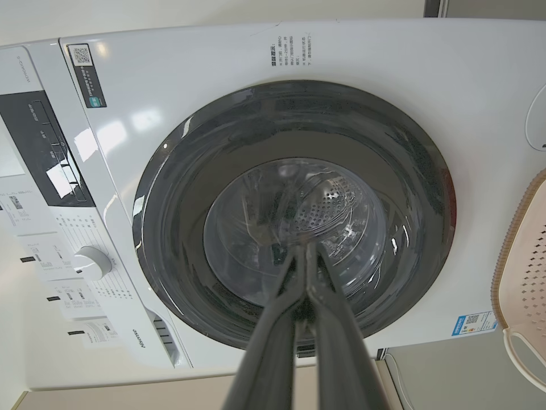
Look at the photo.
Input: What's the range from the camera to pixel 261,85 in mm?
Output: 335 millimeters
Input: Pixel 90,270 is it farther from camera than pixel 499,147? Reply YES or NO.
Output: YES
Input: between pixel 54,117 and pixel 373,65 which is further from camera
Output: pixel 54,117
Input: I'd like the distance from the camera to pixel 125,84. Report lengths in mm.
Output: 354 millimeters
Input: How far from the camera would you say pixel 467,193 is in mm?
Output: 405 millimeters
